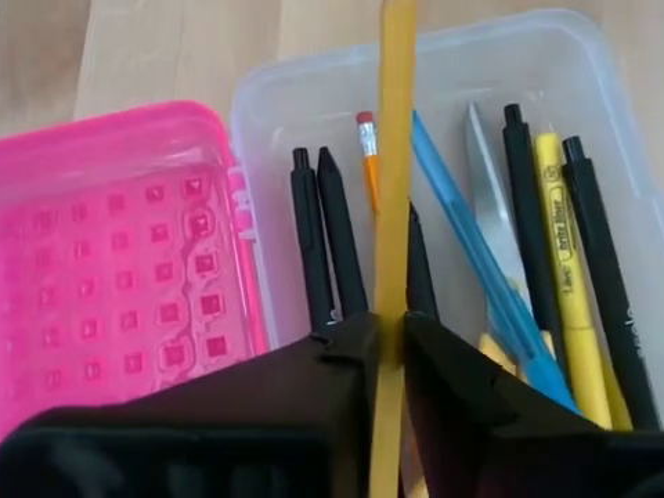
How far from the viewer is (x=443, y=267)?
0.173 metres

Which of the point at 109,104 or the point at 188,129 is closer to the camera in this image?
the point at 188,129

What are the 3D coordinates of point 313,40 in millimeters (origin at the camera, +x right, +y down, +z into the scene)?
(-8, -94, 202)

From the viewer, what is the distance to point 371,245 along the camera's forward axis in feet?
0.576

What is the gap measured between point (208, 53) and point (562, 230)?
16.9cm

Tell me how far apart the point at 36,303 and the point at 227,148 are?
0.104 metres

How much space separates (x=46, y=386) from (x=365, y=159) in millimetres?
156

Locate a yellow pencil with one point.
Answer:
[396,208]

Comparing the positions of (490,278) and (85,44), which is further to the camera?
(85,44)

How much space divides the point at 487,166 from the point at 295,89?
80 millimetres

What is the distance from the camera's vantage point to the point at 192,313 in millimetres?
179

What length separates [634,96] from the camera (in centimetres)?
18.7

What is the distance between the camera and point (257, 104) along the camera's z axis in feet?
0.530

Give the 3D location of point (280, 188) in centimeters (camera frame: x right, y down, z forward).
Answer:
(-2.0, -2.4, 17.7)

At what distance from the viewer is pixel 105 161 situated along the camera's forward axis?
0.181 metres

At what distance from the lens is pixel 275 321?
0.151 meters

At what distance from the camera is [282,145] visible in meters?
0.179
